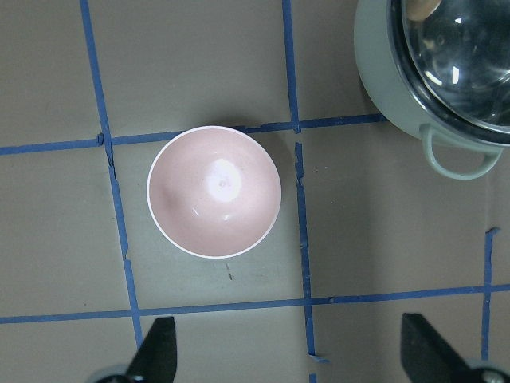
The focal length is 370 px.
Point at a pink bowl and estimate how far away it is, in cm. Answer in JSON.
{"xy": [215, 187], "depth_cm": 46.7}
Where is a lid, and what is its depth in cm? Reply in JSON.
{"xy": [457, 40], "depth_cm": 39.1}
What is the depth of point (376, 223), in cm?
47.7
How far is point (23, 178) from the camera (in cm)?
48.0
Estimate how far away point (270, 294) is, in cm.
50.1
